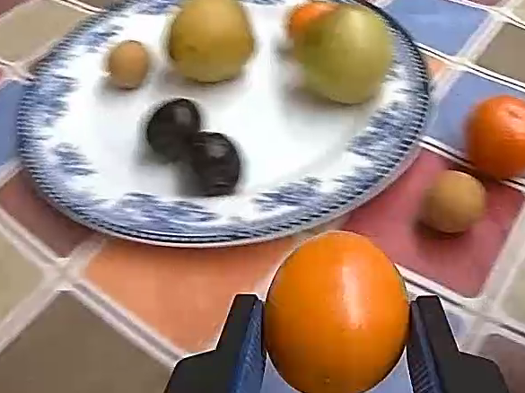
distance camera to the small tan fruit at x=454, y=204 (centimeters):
22.1
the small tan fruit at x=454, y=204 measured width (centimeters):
2.5
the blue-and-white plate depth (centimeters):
25.6
